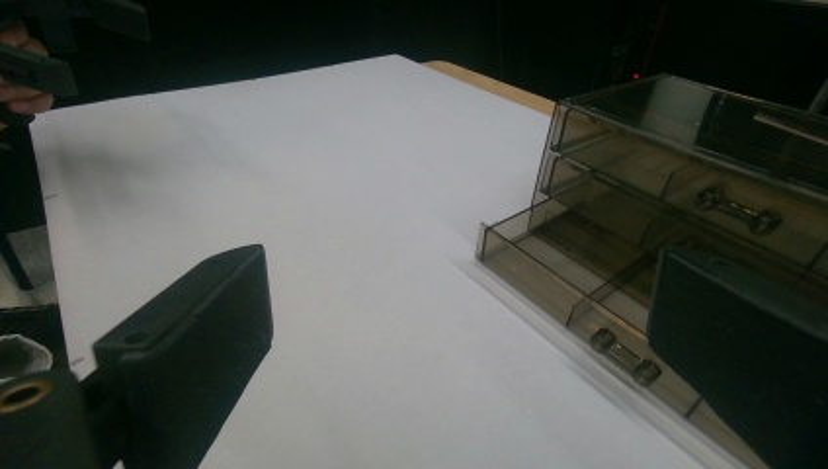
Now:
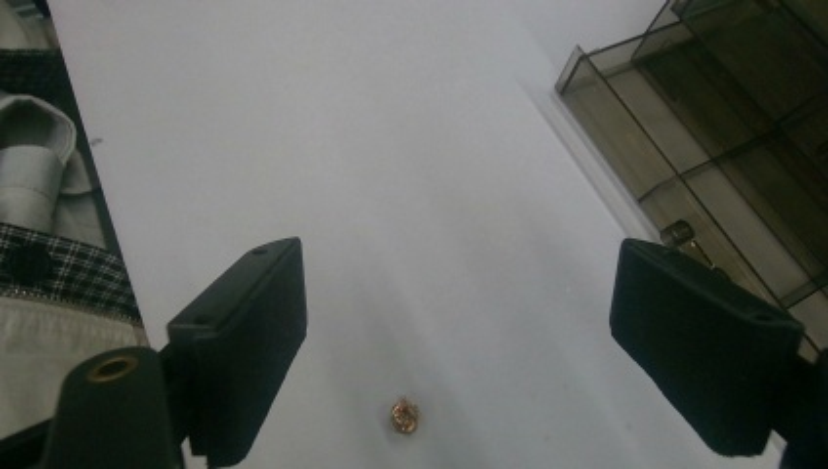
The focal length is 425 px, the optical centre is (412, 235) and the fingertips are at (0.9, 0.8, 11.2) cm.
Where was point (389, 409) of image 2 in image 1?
out of view
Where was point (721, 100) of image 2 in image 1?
[600, 242]
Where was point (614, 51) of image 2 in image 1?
[511, 222]
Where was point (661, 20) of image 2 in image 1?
[537, 198]
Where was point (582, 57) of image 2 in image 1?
[487, 229]
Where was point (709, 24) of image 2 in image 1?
[574, 198]
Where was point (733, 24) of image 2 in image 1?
[592, 197]
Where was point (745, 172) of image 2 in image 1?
[641, 289]
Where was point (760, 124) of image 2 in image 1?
[633, 252]
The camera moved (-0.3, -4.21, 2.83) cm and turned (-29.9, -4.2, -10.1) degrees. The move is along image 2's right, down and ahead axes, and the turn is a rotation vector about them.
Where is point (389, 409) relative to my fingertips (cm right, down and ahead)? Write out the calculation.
Same point in image 1: out of view, so can't triangulate
Depth ≈ 17.0 cm
Right of the camera = (x - centre x) · depth / focal length = (389 - 412) · 17.0 / 425 = -0.9 cm
Down from the camera = (y - centre y) · depth / focal length = (409 - 235) · 17.0 / 425 = 7.0 cm
From the fingertips = (right, down, depth) - fingertips = (-0.9, 7.0, 17.0) - (0.9, 0.8, 11.2) = (-1.8, 6.2, 5.8) cm
Between the fingers? no
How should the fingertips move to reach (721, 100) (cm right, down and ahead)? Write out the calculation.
Same point in image 1: (600, 242)
Lens distortion: small
Without the rotation = (600, 242) rotated by (29.9, 4.2, 10.1) degrees = (681, 41)
Parallax in y = 41 - 100 = -59 px
Pixels from centre = 41 - 235 = -194 px
Depth = (focal length · move down - pixels from centre · move ahead) / parallax = (425 · (-4.21) - (-194) · 2.83) / (-59) = (-1789.25 - (-549.02)) / (-59) = -1240.23 / (-59) = 21.0 cm
Right of the camera = (x - centre x) · depth / focal length = (721 - 412) · 21.0 / 425 = 15.3 cm
Down from the camera = (y - centre y) · depth / focal length = (100 - 235) · 21.0 / 425 = -6.7 cm
From the fingertips = (right, down, depth) - fingertips = (15.3, -6.7, 21.0) - (0.9, 0.8, 11.2) = (14.4, -7.5, 9.8) cm
Between the fingers? no
